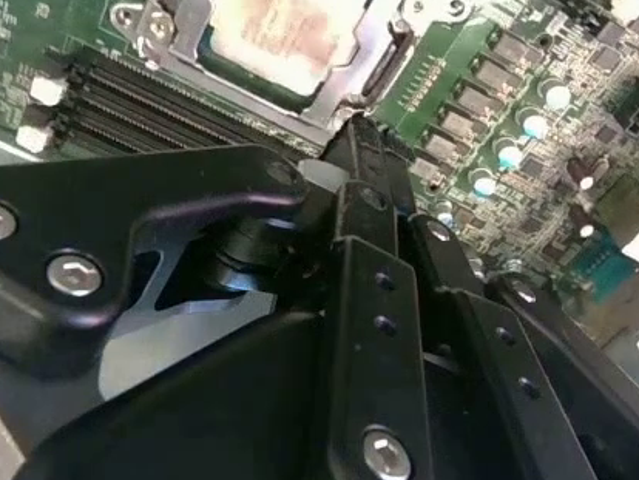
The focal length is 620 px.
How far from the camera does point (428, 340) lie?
10.3cm

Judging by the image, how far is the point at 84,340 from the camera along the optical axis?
0.068 metres

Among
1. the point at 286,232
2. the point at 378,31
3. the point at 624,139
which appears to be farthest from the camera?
the point at 624,139

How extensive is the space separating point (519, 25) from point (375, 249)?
0.426ft

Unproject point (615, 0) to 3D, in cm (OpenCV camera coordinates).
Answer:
(8.6, -7.0, 17.2)

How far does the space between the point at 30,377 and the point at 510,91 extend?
18.1cm

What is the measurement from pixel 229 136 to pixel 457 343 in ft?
0.487

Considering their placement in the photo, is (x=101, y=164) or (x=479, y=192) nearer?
(x=101, y=164)

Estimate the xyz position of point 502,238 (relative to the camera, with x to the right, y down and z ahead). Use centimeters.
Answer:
(7.3, -0.1, 24.5)

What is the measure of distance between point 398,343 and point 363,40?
0.445 ft

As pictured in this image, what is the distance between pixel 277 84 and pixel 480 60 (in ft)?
0.225

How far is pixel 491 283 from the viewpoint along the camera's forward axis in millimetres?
120

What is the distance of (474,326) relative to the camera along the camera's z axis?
0.307 feet

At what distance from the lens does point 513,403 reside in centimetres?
7.9

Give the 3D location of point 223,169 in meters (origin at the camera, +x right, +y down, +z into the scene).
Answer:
(-0.016, -0.012, 0.102)

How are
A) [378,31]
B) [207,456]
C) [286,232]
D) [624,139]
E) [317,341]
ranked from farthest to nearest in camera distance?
[624,139]
[378,31]
[286,232]
[317,341]
[207,456]

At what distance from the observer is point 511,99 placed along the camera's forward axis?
0.685 feet

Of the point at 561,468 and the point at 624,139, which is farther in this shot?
the point at 624,139

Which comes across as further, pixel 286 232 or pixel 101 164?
pixel 286 232

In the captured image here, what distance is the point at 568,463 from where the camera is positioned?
0.074 m

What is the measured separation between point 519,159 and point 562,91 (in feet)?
0.091

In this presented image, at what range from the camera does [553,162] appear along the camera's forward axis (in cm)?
22.3

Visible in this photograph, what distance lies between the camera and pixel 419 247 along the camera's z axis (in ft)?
0.390
